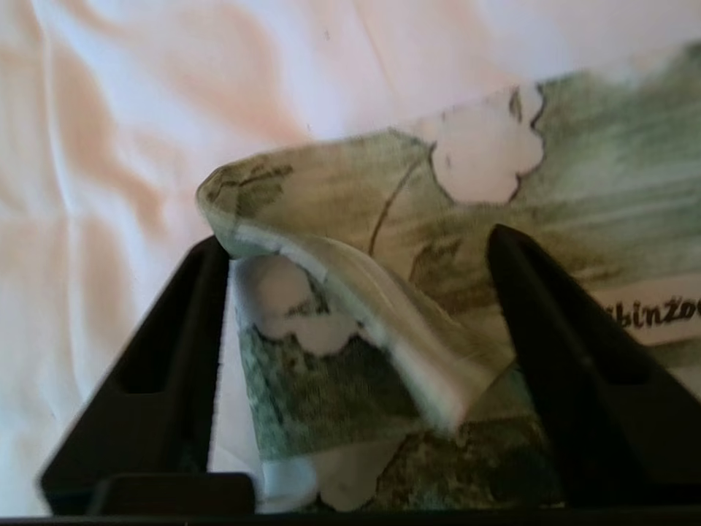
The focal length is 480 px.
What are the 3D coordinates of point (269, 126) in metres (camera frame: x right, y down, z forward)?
(-0.025, -0.043, 0.146)

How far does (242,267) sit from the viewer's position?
103 millimetres

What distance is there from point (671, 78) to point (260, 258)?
93 mm

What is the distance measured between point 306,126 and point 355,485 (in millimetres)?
101

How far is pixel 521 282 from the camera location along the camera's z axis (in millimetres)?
87

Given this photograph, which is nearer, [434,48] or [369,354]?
[369,354]

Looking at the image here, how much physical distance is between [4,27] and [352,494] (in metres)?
0.192

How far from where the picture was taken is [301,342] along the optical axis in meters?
0.098

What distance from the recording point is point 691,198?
0.098 m

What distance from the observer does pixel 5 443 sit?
138 millimetres

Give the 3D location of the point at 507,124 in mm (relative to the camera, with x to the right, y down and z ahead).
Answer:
(35, -30, 107)

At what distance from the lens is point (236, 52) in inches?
5.92

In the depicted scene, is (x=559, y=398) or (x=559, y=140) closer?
(x=559, y=398)

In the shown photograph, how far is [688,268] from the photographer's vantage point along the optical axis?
0.096 m

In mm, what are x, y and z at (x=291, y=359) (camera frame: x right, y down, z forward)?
(-12, 20, 98)

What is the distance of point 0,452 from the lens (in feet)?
0.453

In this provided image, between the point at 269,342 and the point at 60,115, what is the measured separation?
0.386ft

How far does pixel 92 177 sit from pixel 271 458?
4.29 inches

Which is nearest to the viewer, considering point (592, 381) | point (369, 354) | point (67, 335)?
point (592, 381)

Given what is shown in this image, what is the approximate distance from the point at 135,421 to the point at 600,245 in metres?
0.091

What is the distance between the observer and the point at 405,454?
0.093 m

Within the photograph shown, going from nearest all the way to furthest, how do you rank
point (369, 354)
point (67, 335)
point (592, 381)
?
point (592, 381) → point (369, 354) → point (67, 335)

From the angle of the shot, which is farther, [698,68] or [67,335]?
[67,335]
